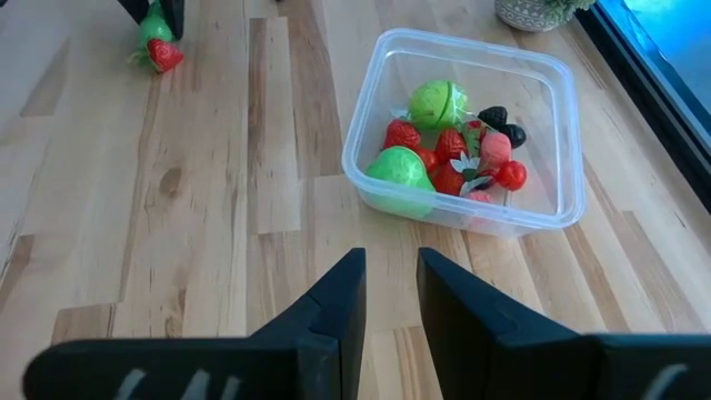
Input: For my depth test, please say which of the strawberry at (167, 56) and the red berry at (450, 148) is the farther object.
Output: the strawberry
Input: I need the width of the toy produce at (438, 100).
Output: 0.051 m
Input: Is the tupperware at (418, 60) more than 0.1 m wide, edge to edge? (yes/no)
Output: yes
